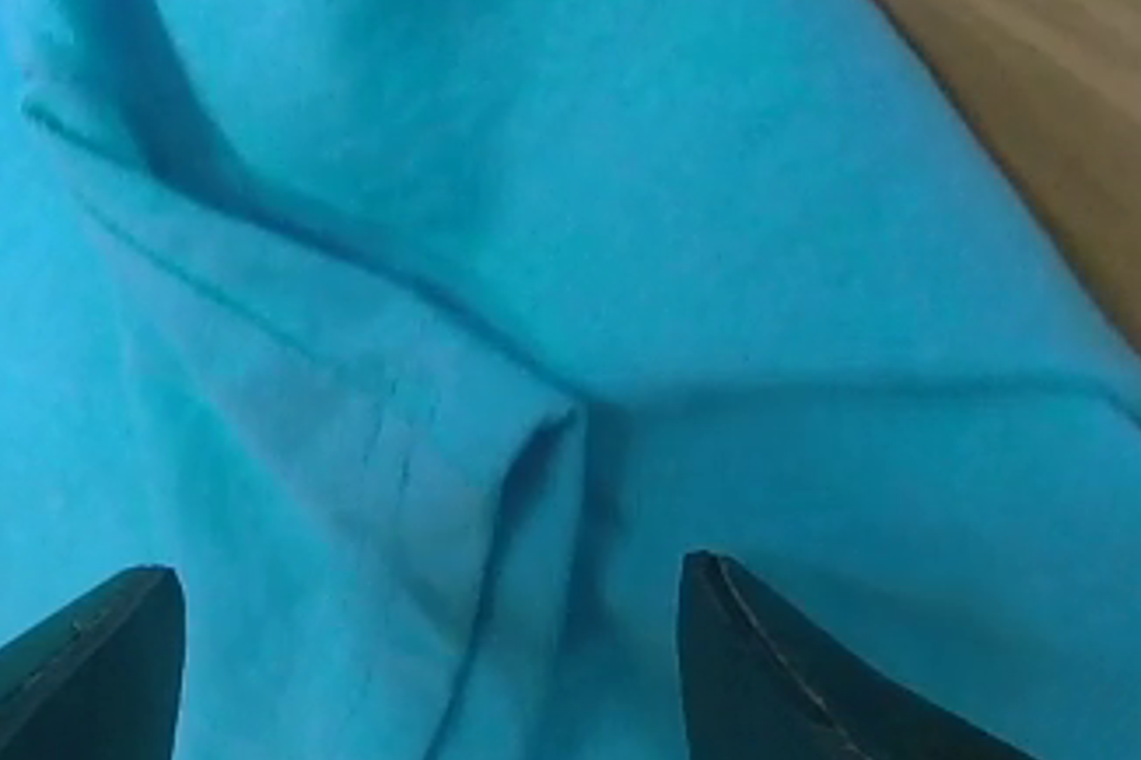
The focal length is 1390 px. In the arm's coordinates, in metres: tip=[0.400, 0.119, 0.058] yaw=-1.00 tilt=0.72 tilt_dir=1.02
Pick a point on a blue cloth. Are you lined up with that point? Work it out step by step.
Blue cloth: at (36, 78)
Spot straight below the gripper: (465, 559)
Gap right in the picture: about -0.053 m
Gap up in the picture: about 0.054 m
Picture right, in the arm's axes = (cos(yaw), sin(yaw)) = (cos(-1.00), sin(-1.00)) = (0.540, -0.841)
Picture up, in the arm's axes = (-sin(yaw), cos(yaw)) = (0.841, 0.540)
Move = gap right * picture right + gap up * picture up = -0.053 * (0.540, -0.841) + 0.054 * (0.841, 0.540) = (0.017, 0.074) m
Goal = tip + move = (0.400, 0.119) + (0.017, 0.074) = (0.417, 0.193) m
Length of the move = sqrt(0.017^2 + 0.074^2) = 0.076 m
Lined up (within 0.02 m)? 0.076 >= 0.02, so no
